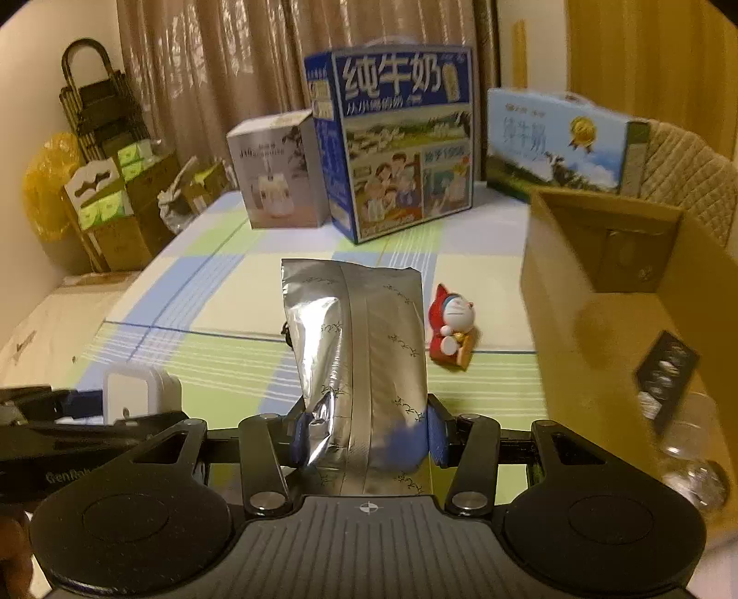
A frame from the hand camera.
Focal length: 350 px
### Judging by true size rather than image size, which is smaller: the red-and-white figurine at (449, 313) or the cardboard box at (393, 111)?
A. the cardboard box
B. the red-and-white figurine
B

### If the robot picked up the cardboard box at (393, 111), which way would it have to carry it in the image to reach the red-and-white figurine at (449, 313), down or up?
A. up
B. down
B

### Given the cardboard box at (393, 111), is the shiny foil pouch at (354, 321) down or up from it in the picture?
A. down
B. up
A

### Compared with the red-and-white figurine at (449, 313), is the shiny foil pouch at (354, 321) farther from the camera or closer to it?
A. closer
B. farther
A

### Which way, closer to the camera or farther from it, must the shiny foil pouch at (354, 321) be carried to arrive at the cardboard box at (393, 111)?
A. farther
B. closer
A

